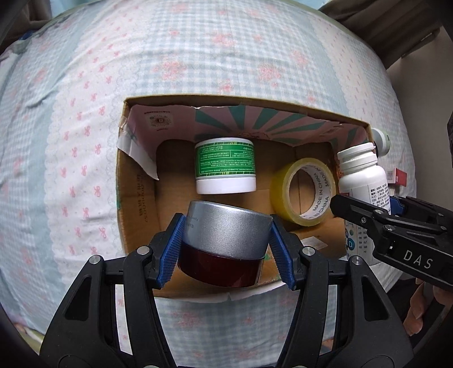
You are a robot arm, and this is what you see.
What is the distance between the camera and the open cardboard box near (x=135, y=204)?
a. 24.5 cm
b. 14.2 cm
b
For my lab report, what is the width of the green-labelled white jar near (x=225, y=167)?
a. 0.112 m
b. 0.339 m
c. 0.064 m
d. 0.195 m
c
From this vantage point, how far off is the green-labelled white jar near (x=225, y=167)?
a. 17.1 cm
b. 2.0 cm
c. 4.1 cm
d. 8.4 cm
a
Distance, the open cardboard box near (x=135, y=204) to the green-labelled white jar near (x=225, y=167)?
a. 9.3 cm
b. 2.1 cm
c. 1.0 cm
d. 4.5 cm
a
